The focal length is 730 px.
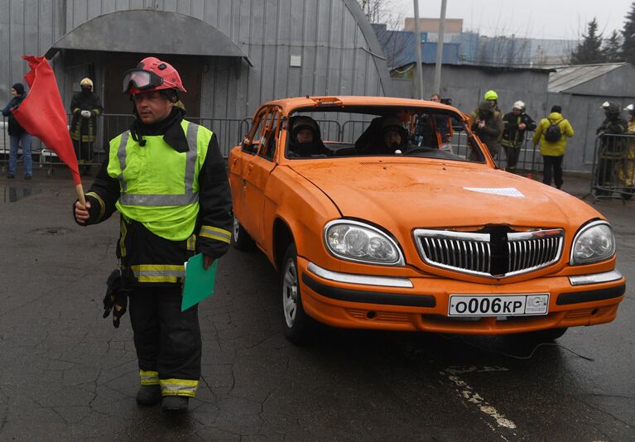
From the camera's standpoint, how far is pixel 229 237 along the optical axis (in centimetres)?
362

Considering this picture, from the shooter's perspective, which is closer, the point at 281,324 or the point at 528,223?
the point at 528,223

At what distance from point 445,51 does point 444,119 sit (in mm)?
55292

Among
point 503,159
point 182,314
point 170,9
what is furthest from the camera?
point 503,159

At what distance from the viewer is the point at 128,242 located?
354cm

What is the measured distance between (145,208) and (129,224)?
0.13 meters

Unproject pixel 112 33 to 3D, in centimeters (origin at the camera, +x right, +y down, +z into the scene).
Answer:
(-419, -383, 1481)

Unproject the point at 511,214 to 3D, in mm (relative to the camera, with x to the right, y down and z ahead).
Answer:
(1088, -35, 4074)

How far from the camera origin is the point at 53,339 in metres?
4.64

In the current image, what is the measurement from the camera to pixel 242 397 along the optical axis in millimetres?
3830

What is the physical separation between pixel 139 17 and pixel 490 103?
24.1 ft

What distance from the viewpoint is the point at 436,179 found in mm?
4895

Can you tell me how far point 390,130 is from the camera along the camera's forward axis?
6.25 meters

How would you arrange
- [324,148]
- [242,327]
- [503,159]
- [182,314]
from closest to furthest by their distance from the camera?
[182,314] < [242,327] < [324,148] < [503,159]

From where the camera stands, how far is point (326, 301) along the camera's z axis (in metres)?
3.96

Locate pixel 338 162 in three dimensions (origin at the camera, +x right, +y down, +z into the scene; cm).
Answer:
(16, -44, 552)

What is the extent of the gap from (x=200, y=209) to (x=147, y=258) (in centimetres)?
36

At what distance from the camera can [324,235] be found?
4031 millimetres

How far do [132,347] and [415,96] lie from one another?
13846 millimetres

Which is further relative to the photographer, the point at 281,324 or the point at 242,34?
the point at 242,34

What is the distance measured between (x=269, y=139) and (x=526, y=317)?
291 cm

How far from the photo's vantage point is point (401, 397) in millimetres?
3881

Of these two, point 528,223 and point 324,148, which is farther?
point 324,148
